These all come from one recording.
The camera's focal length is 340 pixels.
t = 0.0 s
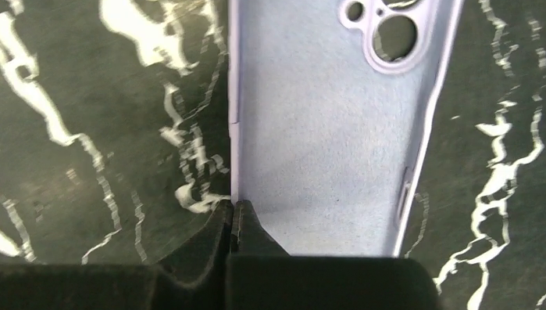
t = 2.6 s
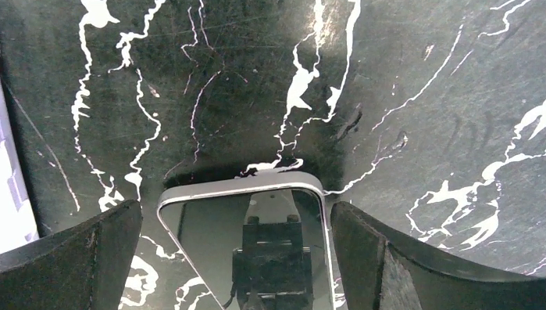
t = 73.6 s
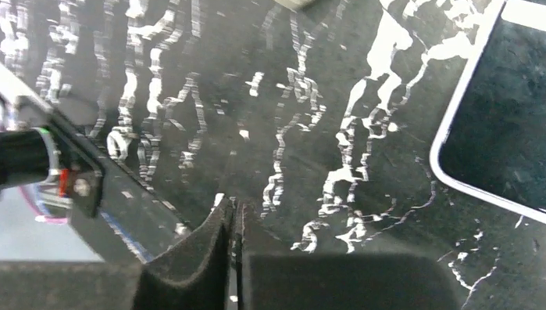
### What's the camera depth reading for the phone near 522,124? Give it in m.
0.143 m

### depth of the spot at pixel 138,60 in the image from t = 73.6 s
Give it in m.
0.283 m

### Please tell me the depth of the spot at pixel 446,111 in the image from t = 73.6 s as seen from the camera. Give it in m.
0.168 m

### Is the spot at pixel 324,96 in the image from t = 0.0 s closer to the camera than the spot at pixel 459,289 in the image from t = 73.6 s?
yes

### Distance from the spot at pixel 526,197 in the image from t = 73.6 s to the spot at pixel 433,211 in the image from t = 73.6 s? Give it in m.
0.041 m

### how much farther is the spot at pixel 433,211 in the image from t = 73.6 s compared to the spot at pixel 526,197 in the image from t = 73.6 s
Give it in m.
0.031 m

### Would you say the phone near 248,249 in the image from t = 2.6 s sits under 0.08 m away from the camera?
no

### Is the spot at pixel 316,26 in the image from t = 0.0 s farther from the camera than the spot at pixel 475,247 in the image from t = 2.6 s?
no

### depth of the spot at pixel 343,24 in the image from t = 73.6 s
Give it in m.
0.188 m

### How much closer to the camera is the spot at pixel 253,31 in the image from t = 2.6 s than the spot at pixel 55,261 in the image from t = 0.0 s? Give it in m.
0.063 m

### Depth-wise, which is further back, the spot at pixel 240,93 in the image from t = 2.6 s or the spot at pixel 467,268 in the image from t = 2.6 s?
the spot at pixel 240,93 in the image from t = 2.6 s

